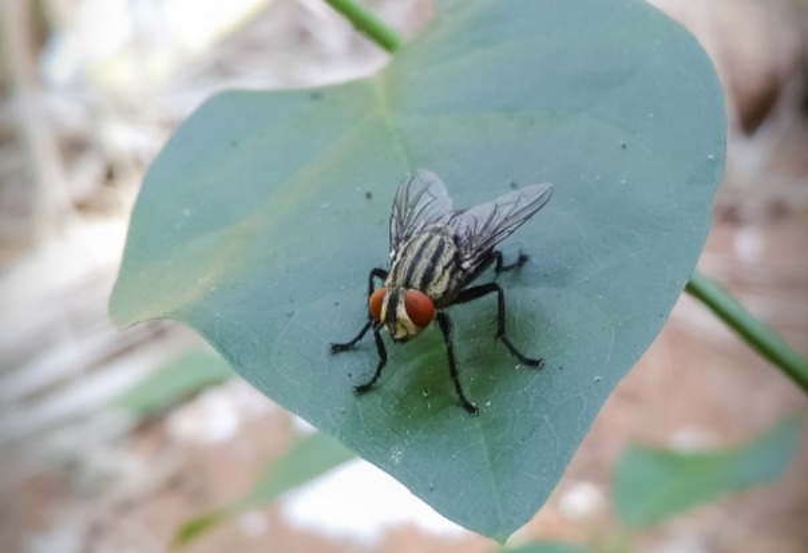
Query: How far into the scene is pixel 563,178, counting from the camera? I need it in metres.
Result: 0.097 metres
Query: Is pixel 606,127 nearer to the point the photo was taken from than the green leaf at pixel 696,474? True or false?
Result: true
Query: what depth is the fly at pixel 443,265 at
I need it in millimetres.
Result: 107 millimetres
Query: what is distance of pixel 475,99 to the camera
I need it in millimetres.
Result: 103 millimetres
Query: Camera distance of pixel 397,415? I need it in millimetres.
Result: 89 millimetres
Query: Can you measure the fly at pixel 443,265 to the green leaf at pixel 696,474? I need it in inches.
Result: 2.3 inches
